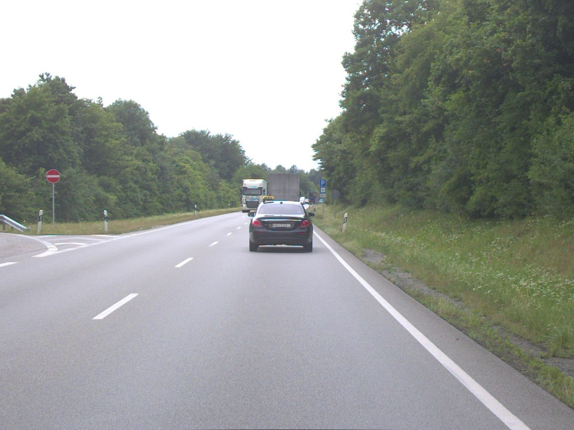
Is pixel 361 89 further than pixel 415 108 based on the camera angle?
Yes

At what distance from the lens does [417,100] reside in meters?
53.2

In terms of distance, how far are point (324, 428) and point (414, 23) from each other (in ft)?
193

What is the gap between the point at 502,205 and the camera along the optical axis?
37.9 metres

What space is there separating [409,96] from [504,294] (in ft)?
137

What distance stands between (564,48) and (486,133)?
6.39 m

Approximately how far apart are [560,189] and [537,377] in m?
21.6

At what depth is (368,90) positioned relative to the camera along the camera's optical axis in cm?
6421

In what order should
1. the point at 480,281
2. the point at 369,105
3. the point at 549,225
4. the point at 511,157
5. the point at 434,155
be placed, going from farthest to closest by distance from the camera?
the point at 369,105 > the point at 434,155 > the point at 511,157 > the point at 549,225 > the point at 480,281

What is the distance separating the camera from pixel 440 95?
164 ft

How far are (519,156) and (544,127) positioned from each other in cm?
304

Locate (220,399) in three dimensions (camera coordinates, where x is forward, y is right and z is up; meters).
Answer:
(9.03, -0.49, -1.34)

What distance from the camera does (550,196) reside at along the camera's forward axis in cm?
3015

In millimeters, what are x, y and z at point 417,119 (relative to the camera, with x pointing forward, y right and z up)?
(52279, 5555, 4021)

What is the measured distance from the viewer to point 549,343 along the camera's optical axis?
13.0 metres

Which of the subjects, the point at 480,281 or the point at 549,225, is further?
the point at 549,225

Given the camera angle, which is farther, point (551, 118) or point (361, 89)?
point (361, 89)

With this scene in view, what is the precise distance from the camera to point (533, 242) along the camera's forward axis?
29.8m

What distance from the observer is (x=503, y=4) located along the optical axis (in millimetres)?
40285

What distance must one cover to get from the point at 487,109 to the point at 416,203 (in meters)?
24.5

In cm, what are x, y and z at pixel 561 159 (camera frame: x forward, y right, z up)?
(2950, 658, 133)

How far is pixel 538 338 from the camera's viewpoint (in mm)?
13390

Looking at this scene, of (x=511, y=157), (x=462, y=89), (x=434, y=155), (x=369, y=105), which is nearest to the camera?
(x=511, y=157)
